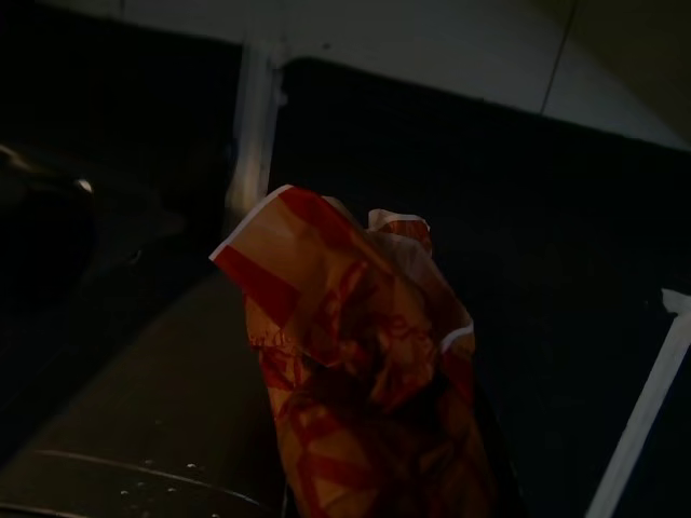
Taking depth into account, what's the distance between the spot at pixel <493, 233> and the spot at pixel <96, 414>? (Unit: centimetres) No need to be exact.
Close to 52 cm.

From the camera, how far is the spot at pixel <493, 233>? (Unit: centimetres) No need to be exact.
Roughly 57 cm from the viewpoint.

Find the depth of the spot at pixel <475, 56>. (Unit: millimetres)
Estimated at 554 mm.

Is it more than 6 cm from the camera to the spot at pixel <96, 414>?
Yes

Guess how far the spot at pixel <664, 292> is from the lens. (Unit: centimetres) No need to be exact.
57 cm.

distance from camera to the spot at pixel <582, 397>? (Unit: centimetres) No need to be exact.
Roughly 59 cm from the viewpoint.

